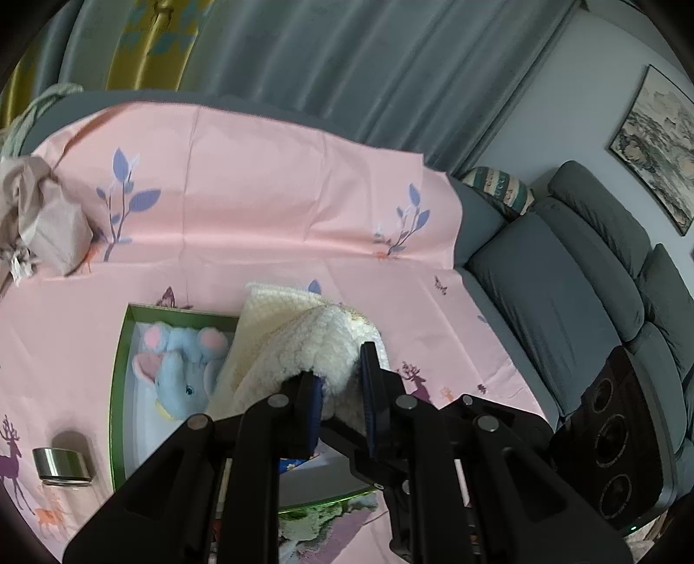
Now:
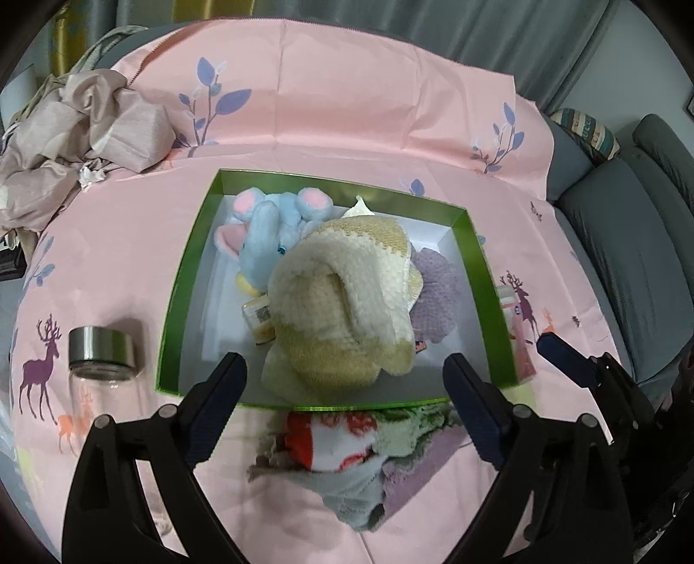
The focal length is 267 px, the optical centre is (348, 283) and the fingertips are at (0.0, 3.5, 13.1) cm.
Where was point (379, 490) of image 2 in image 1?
[298, 563]
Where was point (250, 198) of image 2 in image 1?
[157, 333]
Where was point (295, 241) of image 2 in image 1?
[199, 379]
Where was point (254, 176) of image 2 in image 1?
[159, 312]
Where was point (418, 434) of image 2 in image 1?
[320, 522]
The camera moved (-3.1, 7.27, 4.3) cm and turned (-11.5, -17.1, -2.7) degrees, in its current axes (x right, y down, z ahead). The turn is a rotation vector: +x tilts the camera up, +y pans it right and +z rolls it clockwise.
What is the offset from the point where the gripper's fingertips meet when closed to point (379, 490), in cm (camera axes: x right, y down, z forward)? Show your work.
Match in image 1: (298, 563)
Lens distortion: too large to triangulate
Depth ≈ 15.4 cm
Right of the camera ≈ 2.3 cm
Down from the camera ≈ 15.4 cm
Offset = (right, down, depth) - fingertips = (2.3, 15.4, 15.4) - (0.0, 3.5, 13.1) = (2.3, 11.9, 2.3) cm
Between the fingers? no
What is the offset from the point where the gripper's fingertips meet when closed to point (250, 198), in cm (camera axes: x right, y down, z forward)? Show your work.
Match in image 1: (157, 333)
Lens distortion: too large to triangulate
Depth ≈ 22.0 cm
Right of the camera ≈ -8.8 cm
Down from the camera ≈ -7.6 cm
Offset = (right, down, depth) - fingertips = (-8.8, -7.6, 22.0) - (0.0, 3.5, 13.1) = (-8.8, -11.1, 8.9) cm
Between the fingers? no
